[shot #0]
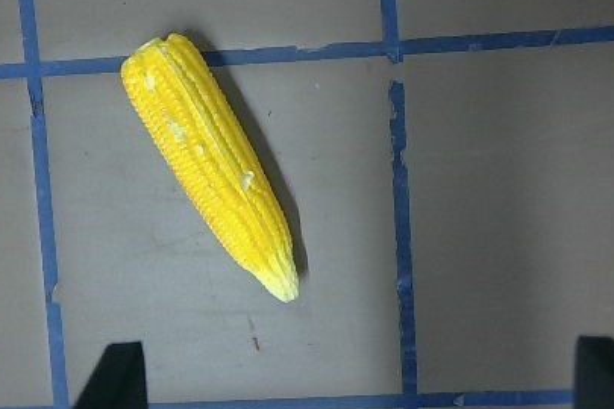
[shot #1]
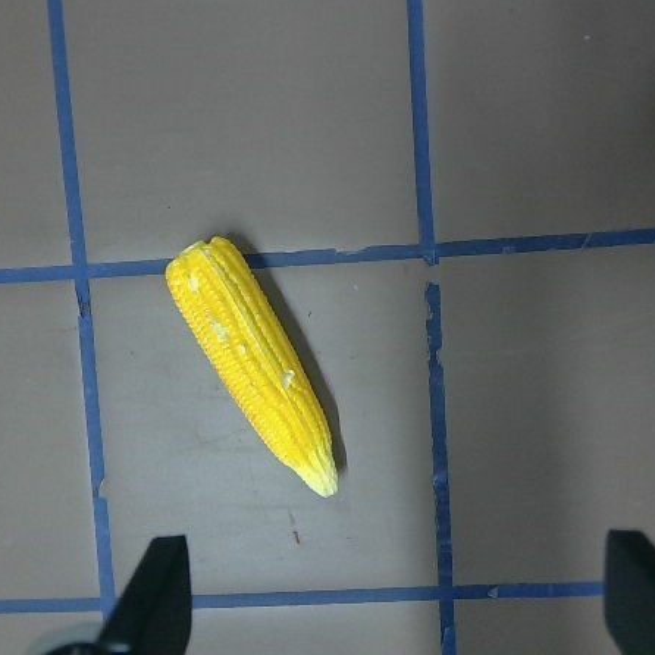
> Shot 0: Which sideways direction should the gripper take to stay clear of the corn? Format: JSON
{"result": "right"}
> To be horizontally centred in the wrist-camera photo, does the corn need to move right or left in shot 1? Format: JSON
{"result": "right"}
